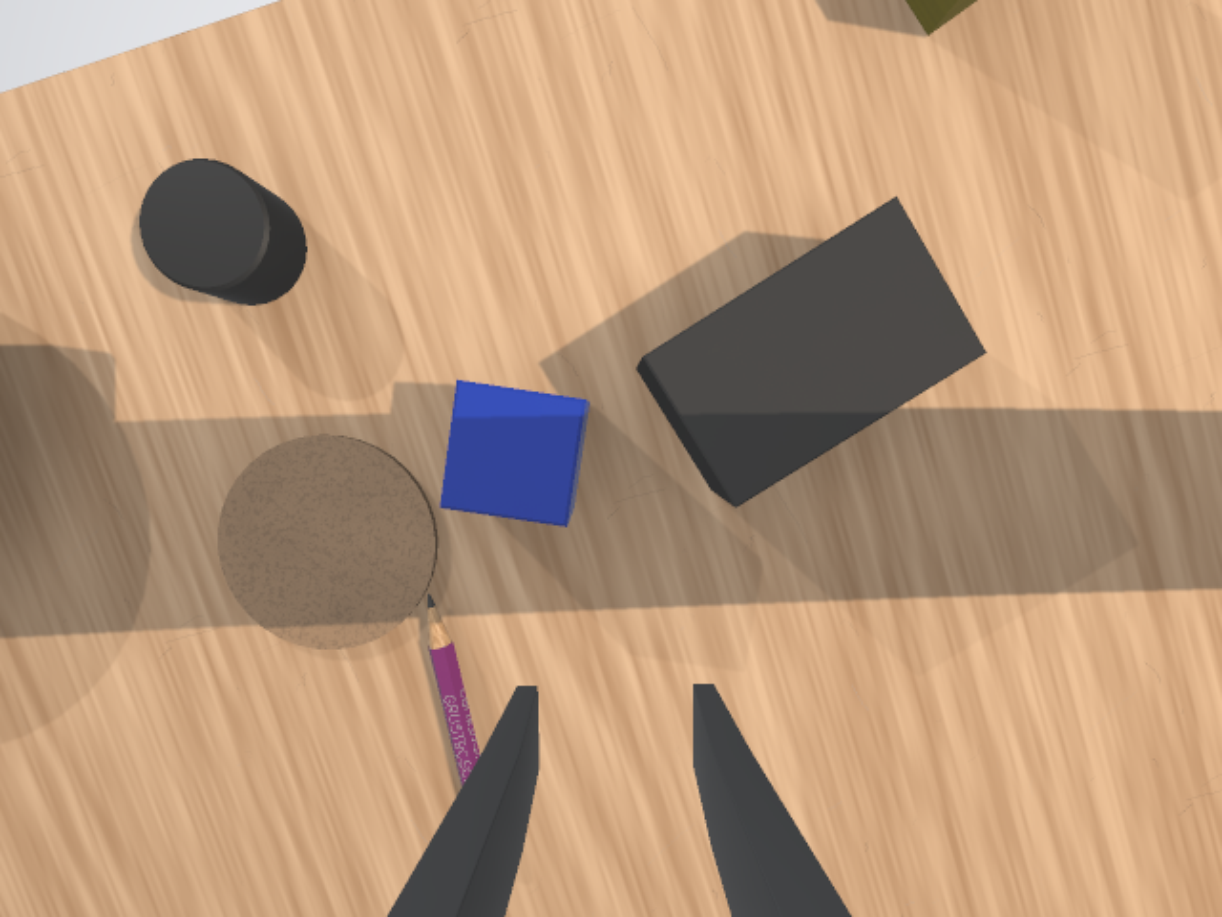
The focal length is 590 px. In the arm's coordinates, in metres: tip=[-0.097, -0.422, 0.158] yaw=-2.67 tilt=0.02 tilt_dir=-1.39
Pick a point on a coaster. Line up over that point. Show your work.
Coaster: pixel (327, 541)
Where the gripper would land: (612, 558)
Offset right in the picture ≈ -0.117 m
Offset up in the picture ≈ 0.009 m
Picture right, in the arm's axes = (cos(yaw), sin(yaw)) = (cos(-2.67), sin(-2.67)) = (-0.891, -0.454)
Picture up, in the arm's axes = (-sin(yaw), cos(yaw)) = (0.454, -0.891)
Move = offset right * picture right + offset up * picture up = -0.117 * (-0.891, -0.454) + 0.009 * (0.454, -0.891) = (0.108, 0.045) m
Goal = tip + move = (-0.097, -0.422) + (0.108, 0.045) = (0.011, -0.377) m
Length of the move = sqrt(0.108^2 + 0.045^2) = 0.117 m
Lined up already (within 0.02 m)? 0.117 >= 0.02, so no
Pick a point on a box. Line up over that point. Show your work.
Box: pixel (810, 356)
Where the gripper would land: (612, 558)
Offset right in the picture ≈ 0.066 m
Offset up in the picture ≈ 0.079 m
Picture right, in the arm's axes = (cos(yaw), sin(yaw)) = (cos(-2.67), sin(-2.67)) = (-0.891, -0.454)
Picture up, in the arm's axes = (-sin(yaw), cos(yaw)) = (0.454, -0.891)
Move = offset right * picture right + offset up * picture up = 0.066 * (-0.891, -0.454) + 0.079 * (0.454, -0.891) = (-0.023, -0.100) m
Goal = tip + move = (-0.097, -0.422) + (-0.023, -0.100) = (-0.120, -0.522) m
Length of the move = sqrt((-0.023)^2 + (-0.100)^2) = 0.103 m
Lined up already (within 0.02 m)? 0.103 >= 0.02, so no
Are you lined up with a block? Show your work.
Block: pixel (514, 453)
Where the gripper would land: (612, 558)
Offset right in the picture ≈ -0.032 m
Offset up in the picture ≈ 0.047 m
Picture right, in the arm's axes = (cos(yaw), sin(yaw)) = (cos(-2.67), sin(-2.67)) = (-0.891, -0.454)
Picture up, in the arm's axes = (-sin(yaw), cos(yaw)) = (0.454, -0.891)
Move = offset right * picture right + offset up * picture up = -0.032 * (-0.891, -0.454) + 0.047 * (0.454, -0.891) = (0.050, -0.027) m
Goal = tip + move = (-0.097, -0.422) + (0.050, -0.027) = (-0.047, -0.449) m
Length of the move = sqrt(0.050^2 + (-0.027)^2) = 0.057 m
Lined up (within 0.02 m)? 0.057 >= 0.02, so no
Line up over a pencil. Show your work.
Pencil: pixel (451, 694)
Where the gripper would land: (612, 558)
Offset right in the picture ≈ -0.067 m
Offset up in the picture ≈ -0.054 m
Picture right, in the arm's axes = (cos(yaw), sin(yaw)) = (cos(-2.67), sin(-2.67)) = (-0.891, -0.454)
Picture up, in the arm's axes = (-sin(yaw), cos(yaw)) = (0.454, -0.891)
Move = offset right * picture right + offset up * picture up = -0.067 * (-0.891, -0.454) + (-0.054) * (0.454, -0.891) = (0.035, 0.079) m
Goal = tip + move = (-0.097, -0.422) + (0.035, 0.079) = (-0.062, -0.343) m
Length of the move = sqrt(0.035^2 + 0.079^2) = 0.086 m
Lined up already (within 0.02 m)? 0.086 >= 0.02, so no
